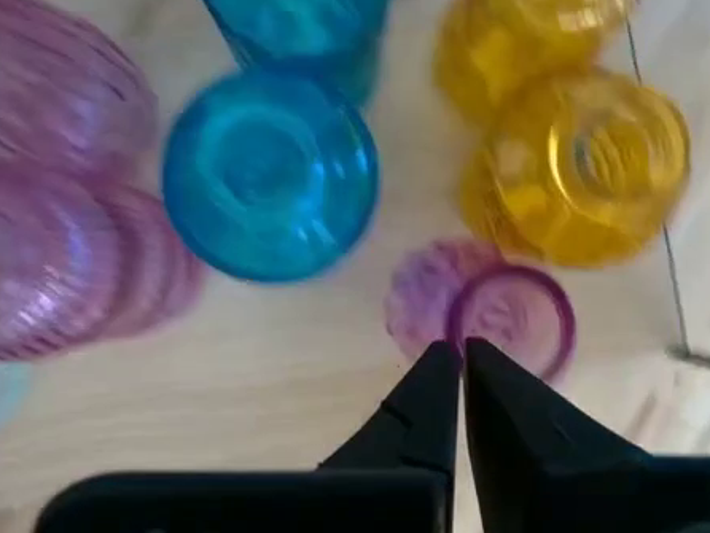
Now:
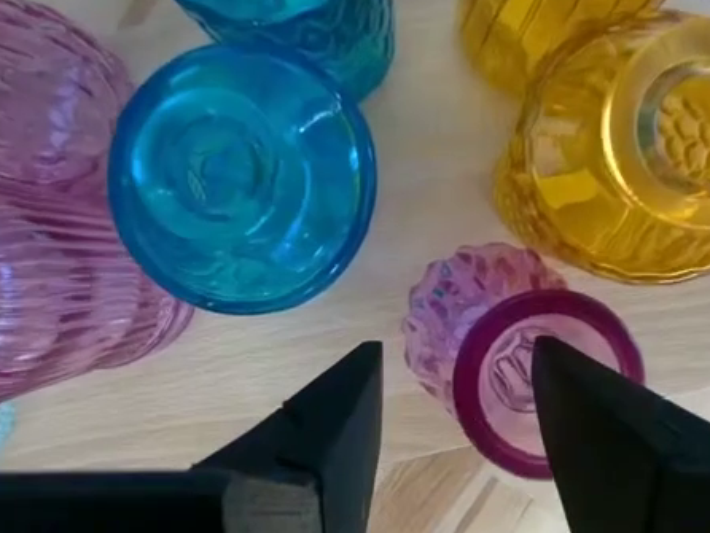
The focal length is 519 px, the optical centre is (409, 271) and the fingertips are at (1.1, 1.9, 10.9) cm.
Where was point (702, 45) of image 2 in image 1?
[621, 98]
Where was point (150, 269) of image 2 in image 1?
[193, 245]
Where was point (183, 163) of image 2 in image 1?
[238, 162]
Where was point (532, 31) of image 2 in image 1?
[496, 70]
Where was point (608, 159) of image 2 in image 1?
[554, 176]
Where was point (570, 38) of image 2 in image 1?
[528, 81]
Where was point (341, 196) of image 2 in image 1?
[352, 193]
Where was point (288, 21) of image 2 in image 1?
[317, 56]
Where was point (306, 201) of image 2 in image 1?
[328, 195]
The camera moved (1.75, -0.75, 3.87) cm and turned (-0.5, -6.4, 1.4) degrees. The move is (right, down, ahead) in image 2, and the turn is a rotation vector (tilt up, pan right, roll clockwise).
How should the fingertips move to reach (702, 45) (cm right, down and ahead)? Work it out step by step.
In image 1: (621, 98)
Lens distortion: small
Corrected for the turn = (621, 98) rotated by (0.5, 6.4, -1.4) degrees = (688, 77)
Shift in y = 77 - 45 = 32 px
Pixels from centre = 77 - 271 = -194 px
Depth = (focal length * move down - pixels from centre * move ahead) / shift = (519 * (-0.75) - (-194) * 3.87) / 32 = (-389.25 - (-750.78)) / 32 = 361.53 / 32 = 11.3 cm
Right of the camera = (x - centre x) * depth / focal length = (702 - 409) * 11.3 / 519 = 6.4 cm
Down from the camera = (y - centre y) * depth / focal length = (45 - 271) * 11.3 / 519 = -4.9 cm
From the fingertips = (right, down, depth) - fingertips = (6.4, -4.9, 11.3) - (1.1, 1.9, 10.9) = (5.3, -6.8, 0.4) cm
Is that point where the fingertips would close? no
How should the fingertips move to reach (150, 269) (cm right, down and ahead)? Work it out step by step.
In image 1: (193, 245)
Lens distortion: small
Corrected for the turn = (193, 245) rotated by (0.5, 6.4, -1.4) degrees = (258, 246)
Shift in x = 258 - 150 = 108 px
Pixels from centre = 258 - 409 = -151 px
Depth = (focal length * move right - pixels from centre * move ahead) / shift = (519 * 1.75 - (-151) * 3.87) / 108 = (908.25 - (-584.37)) / 108 = 1492.62 / 108 = 13.8 cm
Right of the camera = (x - centre x) * depth / focal length = (150 - 409) * 13.8 / 519 = -6.9 cm
Down from the camera = (y - centre y) * depth / focal length = (269 - 271) * 13.8 / 519 = -0.1 cm
From the fingertips = (right, down, depth) - fingertips = (-6.9, -0.1, 13.8) - (1.1, 1.9, 10.9) = (-8.0, -2.0, 2.9) cm
Is that point where the fingertips would close? no
